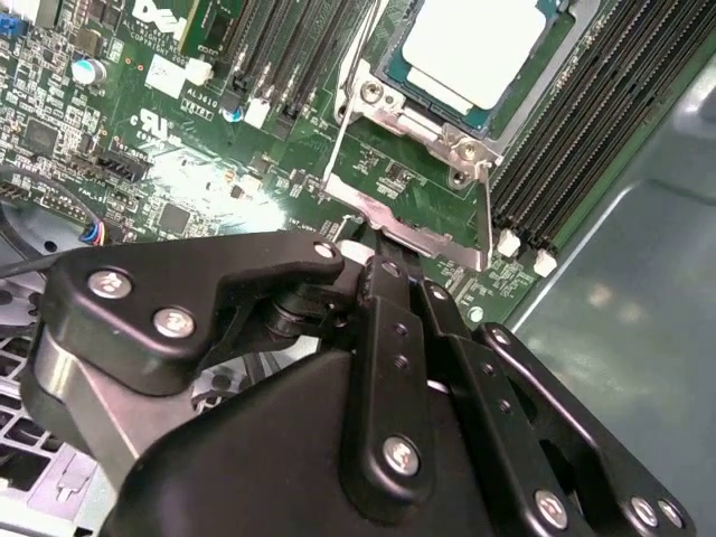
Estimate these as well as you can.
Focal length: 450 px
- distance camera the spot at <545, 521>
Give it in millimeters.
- 63 mm.
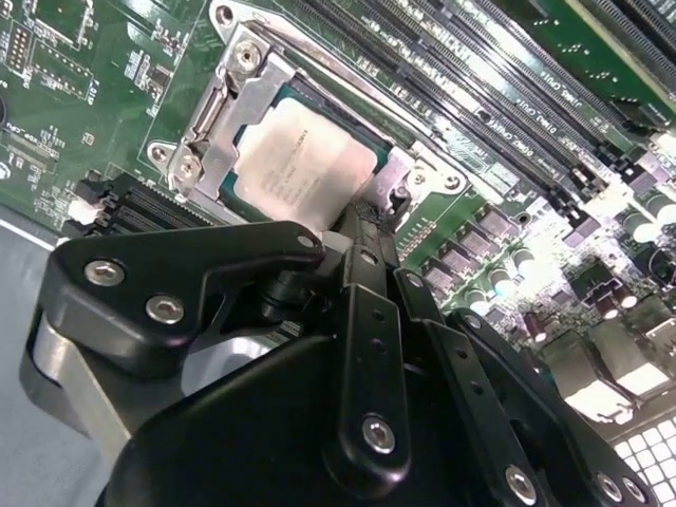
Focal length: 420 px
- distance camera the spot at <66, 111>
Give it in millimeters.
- 151 mm.
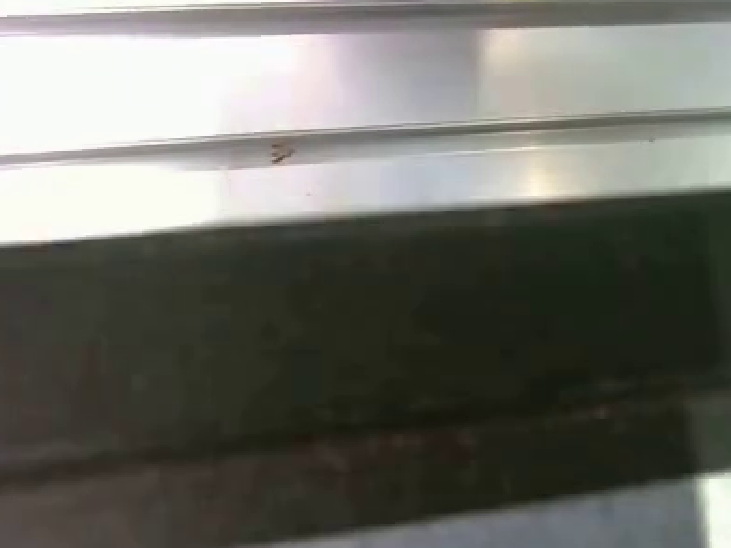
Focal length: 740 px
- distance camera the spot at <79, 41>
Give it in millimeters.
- 217 mm.
